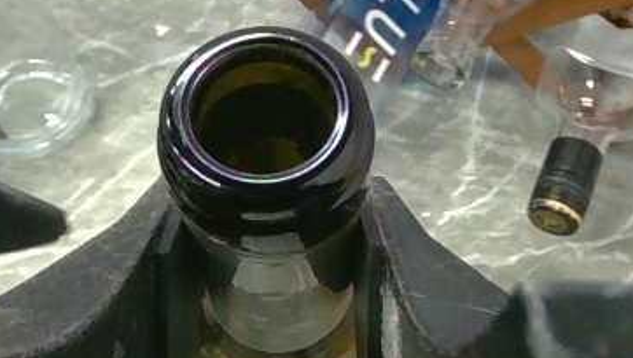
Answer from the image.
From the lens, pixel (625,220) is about 19 inches away.
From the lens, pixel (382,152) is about 21 inches away.
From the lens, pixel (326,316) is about 5 inches away.
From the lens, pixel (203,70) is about 4 inches away.
